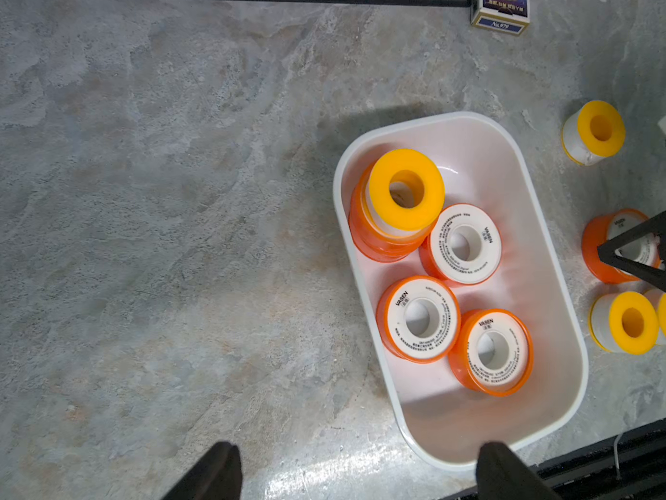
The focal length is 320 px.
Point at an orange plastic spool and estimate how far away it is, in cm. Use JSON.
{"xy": [491, 358], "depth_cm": 30.8}
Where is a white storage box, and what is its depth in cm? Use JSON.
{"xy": [450, 419], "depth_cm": 28.1}
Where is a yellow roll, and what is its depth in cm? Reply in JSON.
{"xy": [623, 317], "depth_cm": 32.7}
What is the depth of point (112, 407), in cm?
25.1
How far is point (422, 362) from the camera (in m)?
0.270
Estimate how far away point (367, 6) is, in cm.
33.4
